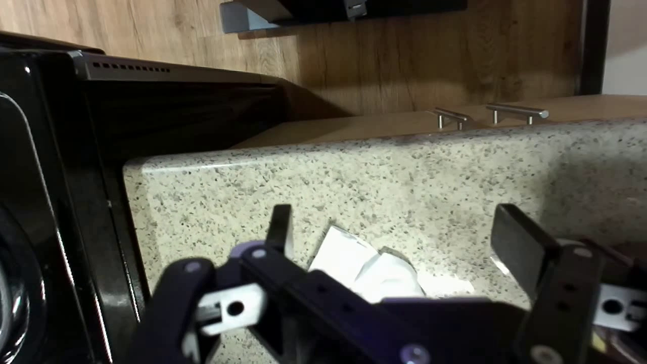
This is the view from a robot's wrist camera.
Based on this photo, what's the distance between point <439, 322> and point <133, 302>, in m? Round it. 0.35 meters
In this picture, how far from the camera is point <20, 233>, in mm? 298 millimeters
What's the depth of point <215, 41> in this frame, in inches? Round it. 44 inches
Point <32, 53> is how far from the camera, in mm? 268 millimeters
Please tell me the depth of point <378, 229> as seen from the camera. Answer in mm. 334 millimeters
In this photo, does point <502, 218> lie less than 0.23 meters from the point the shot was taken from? yes
